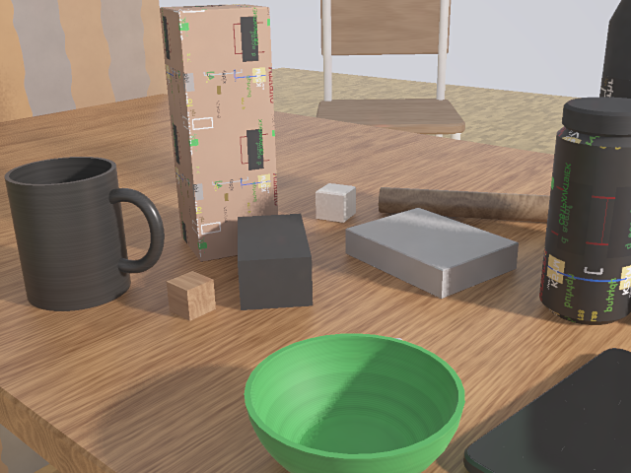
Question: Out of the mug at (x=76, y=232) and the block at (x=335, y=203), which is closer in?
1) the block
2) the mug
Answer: 2) the mug

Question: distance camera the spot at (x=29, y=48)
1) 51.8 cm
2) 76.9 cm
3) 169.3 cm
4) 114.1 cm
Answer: 4) 114.1 cm

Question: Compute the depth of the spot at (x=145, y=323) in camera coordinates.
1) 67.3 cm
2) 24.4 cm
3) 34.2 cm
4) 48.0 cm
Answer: 4) 48.0 cm

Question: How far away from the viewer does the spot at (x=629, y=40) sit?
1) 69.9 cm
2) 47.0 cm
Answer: 2) 47.0 cm

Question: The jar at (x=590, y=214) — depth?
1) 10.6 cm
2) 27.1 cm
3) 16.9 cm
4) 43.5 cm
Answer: 4) 43.5 cm

